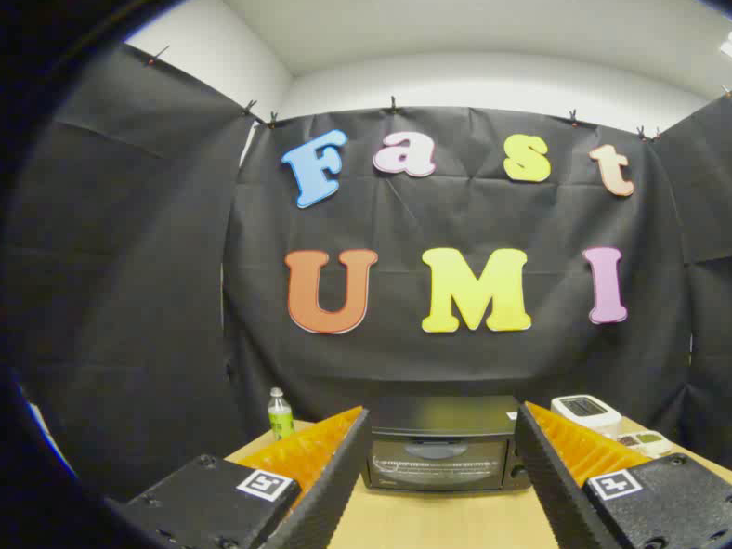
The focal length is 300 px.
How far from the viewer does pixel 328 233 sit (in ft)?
3.479

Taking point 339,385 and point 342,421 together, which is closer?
point 342,421

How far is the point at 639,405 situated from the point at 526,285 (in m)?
0.701

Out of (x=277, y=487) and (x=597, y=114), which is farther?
(x=597, y=114)

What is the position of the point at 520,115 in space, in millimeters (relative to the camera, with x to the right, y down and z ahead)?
(624, -849, 1064)

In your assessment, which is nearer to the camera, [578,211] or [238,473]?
[238,473]

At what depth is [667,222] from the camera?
0.772m

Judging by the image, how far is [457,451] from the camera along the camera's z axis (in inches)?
16.55

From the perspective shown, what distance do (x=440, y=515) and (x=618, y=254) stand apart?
1077 mm

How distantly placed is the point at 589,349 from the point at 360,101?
5.251 feet

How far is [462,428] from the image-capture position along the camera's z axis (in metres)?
0.456

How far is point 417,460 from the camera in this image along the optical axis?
1.437 feet

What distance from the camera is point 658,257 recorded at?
30.00 inches

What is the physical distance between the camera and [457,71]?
129.2 centimetres

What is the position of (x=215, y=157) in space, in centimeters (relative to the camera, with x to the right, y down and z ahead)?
(-61.7, -51.3, 98.9)

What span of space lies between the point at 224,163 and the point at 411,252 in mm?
848

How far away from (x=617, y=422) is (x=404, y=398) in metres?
0.492

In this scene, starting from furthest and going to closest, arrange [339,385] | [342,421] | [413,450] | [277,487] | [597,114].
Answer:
[597,114], [339,385], [413,450], [342,421], [277,487]

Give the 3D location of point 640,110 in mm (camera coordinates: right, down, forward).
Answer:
(1458, -1207, 953)

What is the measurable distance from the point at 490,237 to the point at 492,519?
929mm

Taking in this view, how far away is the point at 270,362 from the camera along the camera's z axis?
3.149ft

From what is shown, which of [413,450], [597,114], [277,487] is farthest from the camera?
[597,114]

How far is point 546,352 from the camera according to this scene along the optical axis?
30.92 inches
